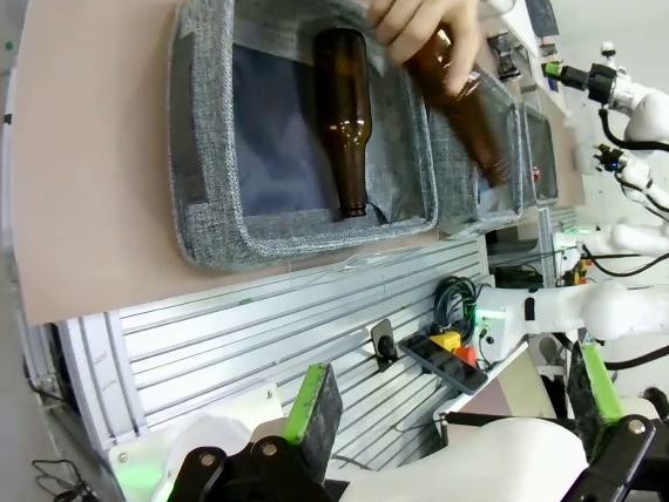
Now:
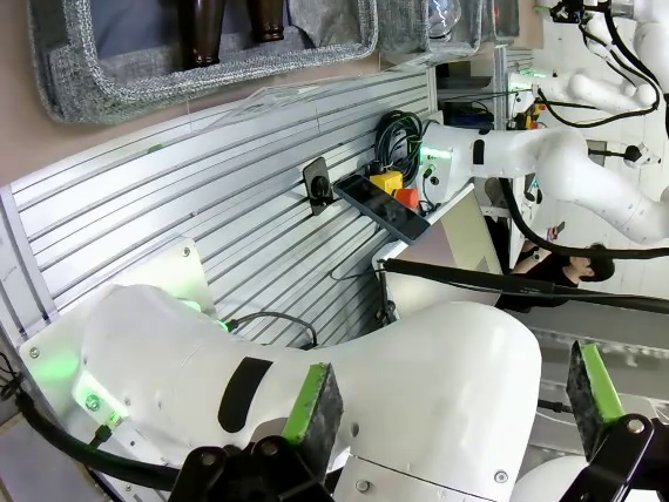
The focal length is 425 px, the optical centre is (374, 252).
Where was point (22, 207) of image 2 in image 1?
[127, 331]
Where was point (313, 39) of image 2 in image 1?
[386, 215]
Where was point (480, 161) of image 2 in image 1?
[532, 317]
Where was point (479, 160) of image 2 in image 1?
[530, 316]
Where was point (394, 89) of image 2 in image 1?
[450, 257]
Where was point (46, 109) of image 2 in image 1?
[182, 251]
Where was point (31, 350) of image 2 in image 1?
[120, 454]
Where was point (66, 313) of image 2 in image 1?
[156, 431]
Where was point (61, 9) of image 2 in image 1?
[201, 173]
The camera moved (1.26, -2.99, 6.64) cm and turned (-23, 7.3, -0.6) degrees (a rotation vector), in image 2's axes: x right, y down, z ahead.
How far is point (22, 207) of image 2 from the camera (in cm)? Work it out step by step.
Same point in image 1: (127, 331)
Lens distortion: too large to triangulate
Depth by eye ~ 28.4 cm
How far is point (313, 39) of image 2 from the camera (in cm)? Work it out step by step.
Same point in image 1: (386, 215)
Lens distortion: too large to triangulate
Depth by eye ~ 36.6 cm
